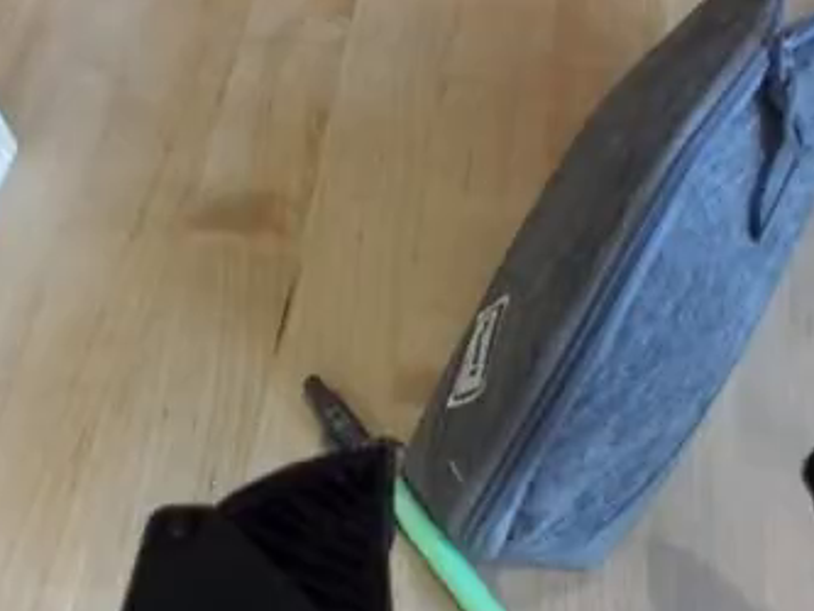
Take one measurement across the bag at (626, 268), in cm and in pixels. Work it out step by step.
True size ≈ 8.5 cm
Edges: (529, 217), (748, 334)
Apparent size = √((748 - 529)² + (334 - 217)²) = 248 px
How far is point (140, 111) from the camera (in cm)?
37.5
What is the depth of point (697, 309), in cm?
27.4
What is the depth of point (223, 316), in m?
0.338
